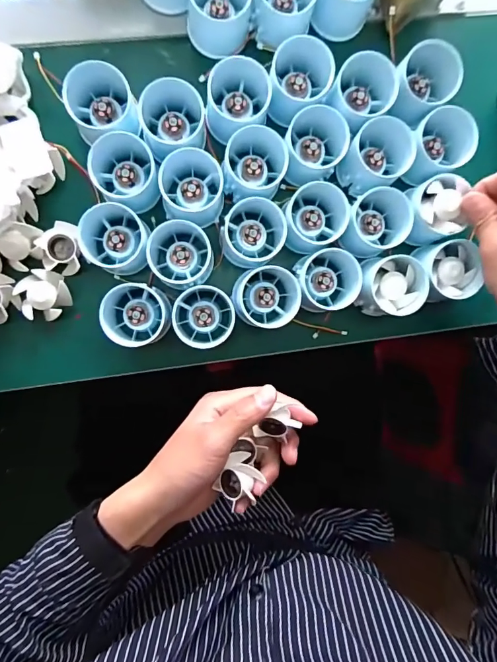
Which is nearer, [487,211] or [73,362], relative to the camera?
[487,211]

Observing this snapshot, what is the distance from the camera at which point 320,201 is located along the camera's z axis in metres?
0.393

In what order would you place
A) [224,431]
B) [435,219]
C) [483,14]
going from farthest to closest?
[483,14] > [435,219] > [224,431]

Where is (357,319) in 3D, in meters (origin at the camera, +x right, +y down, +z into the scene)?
(0.105, -0.011, 0.410)

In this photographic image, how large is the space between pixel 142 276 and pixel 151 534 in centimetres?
22.3

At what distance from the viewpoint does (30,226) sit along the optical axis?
1.187 feet

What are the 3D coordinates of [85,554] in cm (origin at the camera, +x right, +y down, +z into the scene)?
(-12.8, 17.5, 33.4)

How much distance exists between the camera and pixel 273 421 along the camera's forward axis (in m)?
0.342

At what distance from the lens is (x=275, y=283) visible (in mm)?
393

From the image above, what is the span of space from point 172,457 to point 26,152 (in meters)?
0.272

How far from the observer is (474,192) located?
0.350 meters

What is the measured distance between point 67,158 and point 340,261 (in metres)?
0.263

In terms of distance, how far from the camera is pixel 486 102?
1.401ft

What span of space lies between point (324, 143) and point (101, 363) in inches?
11.28

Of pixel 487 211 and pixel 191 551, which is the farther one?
pixel 191 551

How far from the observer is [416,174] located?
1.269 ft

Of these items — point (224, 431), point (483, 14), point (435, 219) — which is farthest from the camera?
point (483, 14)

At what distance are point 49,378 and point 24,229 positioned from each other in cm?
13.3

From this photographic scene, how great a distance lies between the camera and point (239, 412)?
1.049 ft

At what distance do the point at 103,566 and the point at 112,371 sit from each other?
0.161 m

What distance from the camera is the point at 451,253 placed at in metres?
0.389

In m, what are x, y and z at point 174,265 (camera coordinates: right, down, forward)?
(-0.065, -0.057, 0.375)

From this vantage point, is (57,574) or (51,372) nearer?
(57,574)
